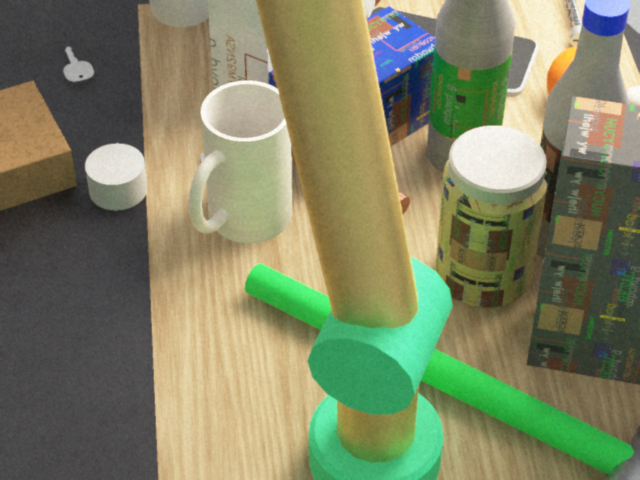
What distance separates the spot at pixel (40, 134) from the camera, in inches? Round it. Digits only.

47

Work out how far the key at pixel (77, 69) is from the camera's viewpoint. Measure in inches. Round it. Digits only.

51

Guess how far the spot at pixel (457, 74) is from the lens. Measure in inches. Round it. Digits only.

45

